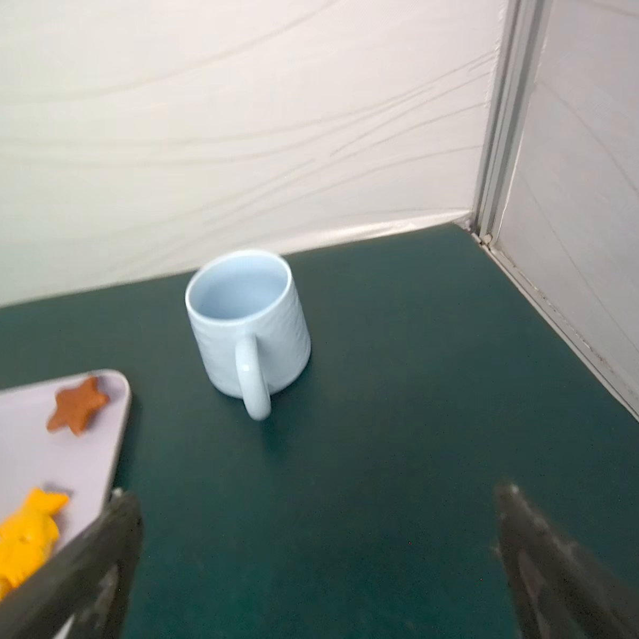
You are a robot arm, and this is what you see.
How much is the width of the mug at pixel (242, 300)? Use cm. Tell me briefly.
About 9.2 centimeters.
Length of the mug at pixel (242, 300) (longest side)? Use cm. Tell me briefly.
Roughly 13.7 centimeters.
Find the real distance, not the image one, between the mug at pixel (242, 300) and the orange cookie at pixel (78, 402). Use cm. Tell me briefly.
Around 16.8 centimeters.
